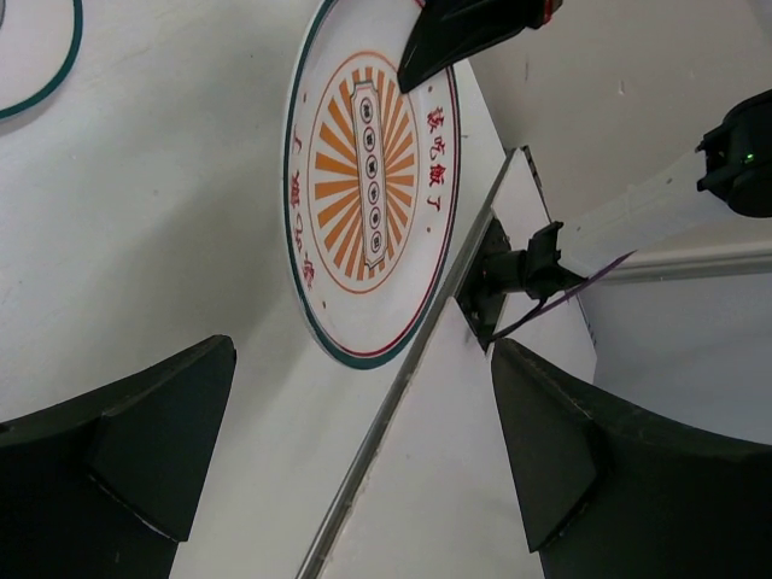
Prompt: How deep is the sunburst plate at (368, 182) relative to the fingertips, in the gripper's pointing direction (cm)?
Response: 10.3 cm more.

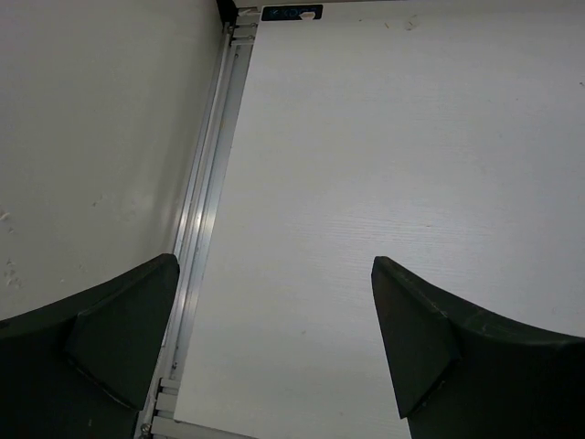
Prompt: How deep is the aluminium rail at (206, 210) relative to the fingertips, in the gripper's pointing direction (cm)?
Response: 28.5 cm more.

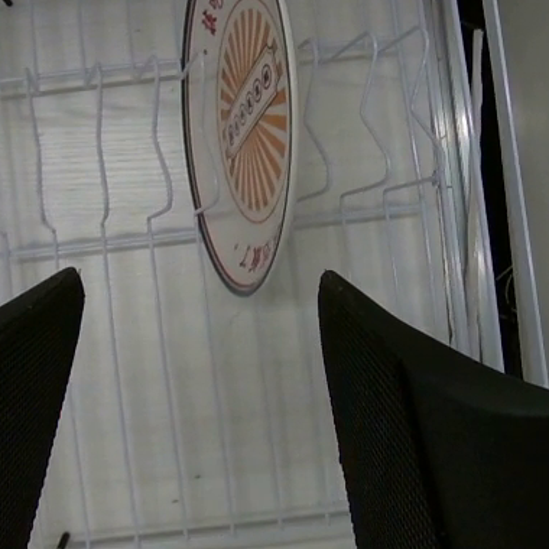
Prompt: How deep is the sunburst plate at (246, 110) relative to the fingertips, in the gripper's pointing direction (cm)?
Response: 14.2 cm more.

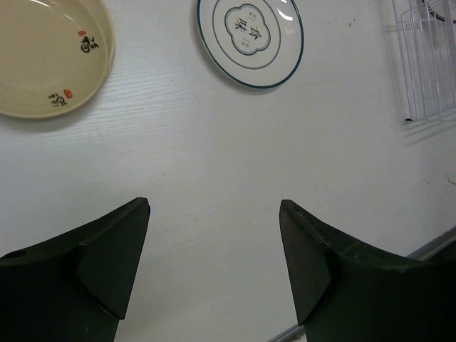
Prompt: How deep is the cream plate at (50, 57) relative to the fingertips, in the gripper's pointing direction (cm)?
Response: 20.5 cm more.

